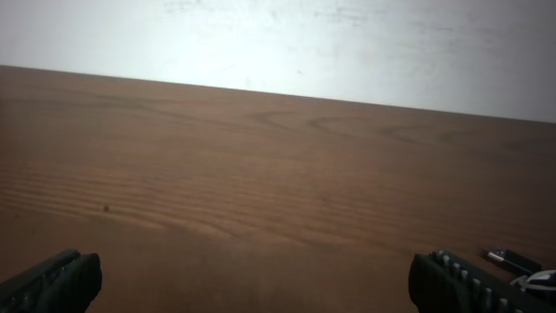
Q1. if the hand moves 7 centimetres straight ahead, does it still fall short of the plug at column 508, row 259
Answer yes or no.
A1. Yes

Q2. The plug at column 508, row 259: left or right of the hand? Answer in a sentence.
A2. In the photo, the plug at column 508, row 259 is found to the right of the gripper.

